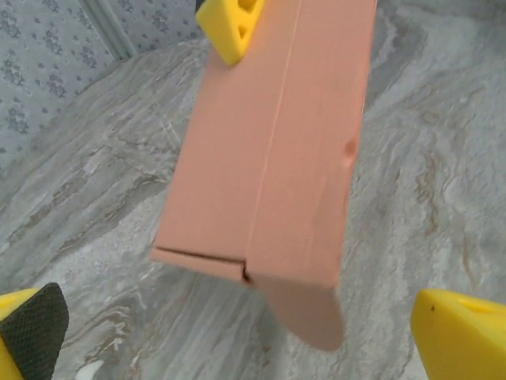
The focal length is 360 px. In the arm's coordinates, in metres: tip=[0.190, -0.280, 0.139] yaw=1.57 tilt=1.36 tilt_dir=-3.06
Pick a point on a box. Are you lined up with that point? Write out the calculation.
Box: at (279, 138)
Spot straight below the gripper: below the picture
Gap right in the picture ≈ 0.021 m
Gap up in the picture ≈ 0.060 m
Picture right, in the arm's axes = (cos(yaw), sin(yaw)) = (cos(1.57), sin(1.57)) = (0.001, 1.000)
Picture up, in the arm's axes = (-sin(yaw), cos(yaw)) = (-1.000, 0.001)
Move = gap right * picture right + gap up * picture up = 0.021 * (0.001, 1.000) + 0.060 * (-1.000, 0.001) = (-0.060, 0.021) m
New position = tip + move = (0.190, -0.280) + (-0.060, 0.021) = (0.130, -0.259) m
Distance to move = sqrt((-0.060)^2 + 0.021^2) = 0.064 m
Lined up (within 0.02 m)? 0.064 >= 0.02, so no
